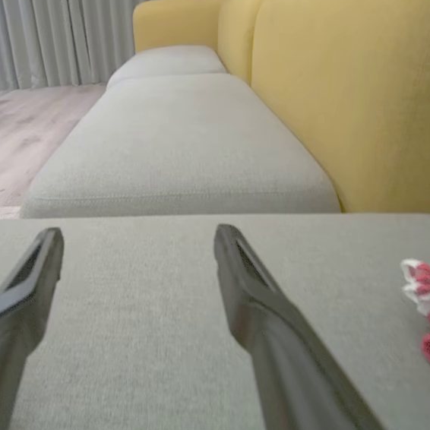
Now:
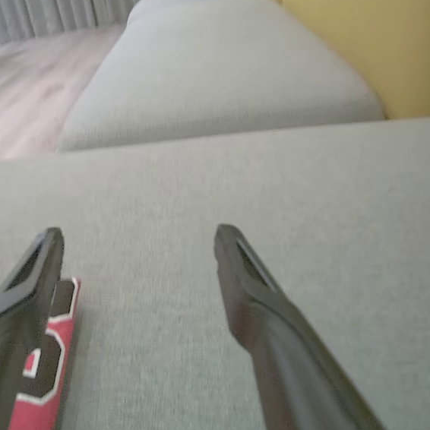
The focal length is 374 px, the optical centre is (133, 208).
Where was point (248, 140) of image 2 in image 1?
[206, 225]
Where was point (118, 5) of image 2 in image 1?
[101, 67]
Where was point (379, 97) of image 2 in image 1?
[335, 185]
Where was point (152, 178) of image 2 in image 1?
[105, 261]
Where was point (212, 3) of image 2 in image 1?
[186, 78]
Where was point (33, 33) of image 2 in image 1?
[17, 85]
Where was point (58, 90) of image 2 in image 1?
[35, 143]
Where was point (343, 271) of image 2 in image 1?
hidden
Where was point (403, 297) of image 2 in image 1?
hidden
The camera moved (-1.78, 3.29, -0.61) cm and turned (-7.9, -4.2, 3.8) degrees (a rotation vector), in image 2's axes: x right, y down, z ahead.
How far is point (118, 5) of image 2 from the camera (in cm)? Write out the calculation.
Same point in image 1: (101, 67)
Lens distortion: small
Without the rotation = (101, 67) rotated by (7.9, 4.2, -3.8) degrees = (116, 7)
Parallax in x = 116 - 118 = -2 px, too small to triangulate
Depth by eye: about 341.1 cm
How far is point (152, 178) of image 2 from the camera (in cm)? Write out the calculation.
Same point in image 1: (105, 261)
Lens distortion: small
Without the rotation = (105, 261) rotated by (7.9, 4.2, -3.8) degrees = (134, 210)
Parallax in y = 210 - 178 = 32 px
Pixels from centre = 210 - 208 = 2 px
Depth = (focal length * move down - pixels from centre * move ahead) / parallax = (374 * 3.29 - 2 * (-0.61)) / 32 = (1230.46 - (-1.22)) / 32 = 1231.68 / 32 = 38.5 cm
